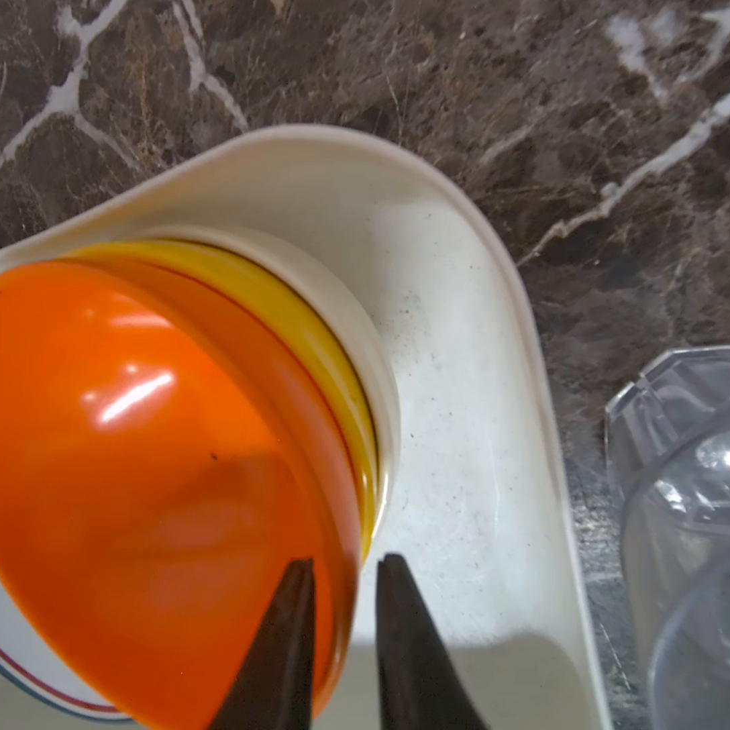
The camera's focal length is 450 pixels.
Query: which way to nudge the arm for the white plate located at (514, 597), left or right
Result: For the white plate located at (514, 597), it's right.
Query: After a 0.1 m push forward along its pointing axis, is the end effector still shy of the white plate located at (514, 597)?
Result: no
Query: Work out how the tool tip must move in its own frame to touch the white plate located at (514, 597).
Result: The gripper should go 0.070 m right, 0.089 m down and 0.055 m forward.
